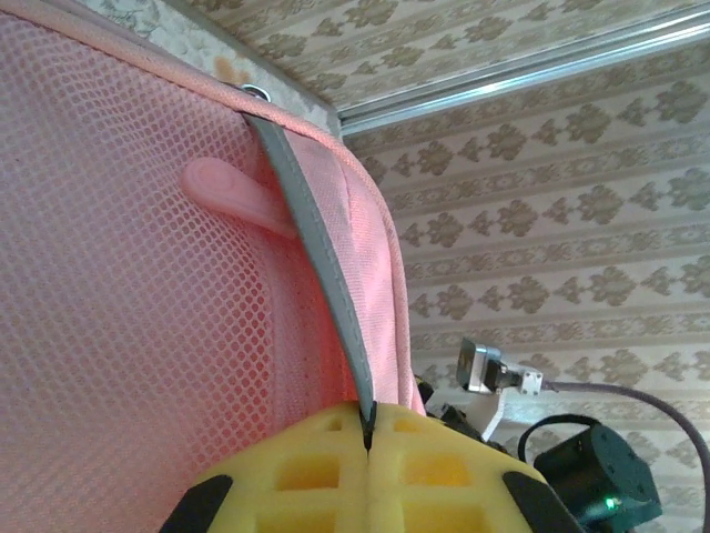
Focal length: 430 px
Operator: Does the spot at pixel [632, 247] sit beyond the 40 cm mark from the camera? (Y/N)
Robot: Y
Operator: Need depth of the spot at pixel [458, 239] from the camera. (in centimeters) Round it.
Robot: Its depth is about 83 cm.
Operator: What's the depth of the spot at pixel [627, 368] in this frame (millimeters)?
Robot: Roughly 729 mm.
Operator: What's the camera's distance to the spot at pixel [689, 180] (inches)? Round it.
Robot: That's 27 in.
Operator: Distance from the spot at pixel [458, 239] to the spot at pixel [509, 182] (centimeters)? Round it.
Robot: Around 14 cm, point to point.
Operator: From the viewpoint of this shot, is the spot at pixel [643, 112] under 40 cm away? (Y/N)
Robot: N
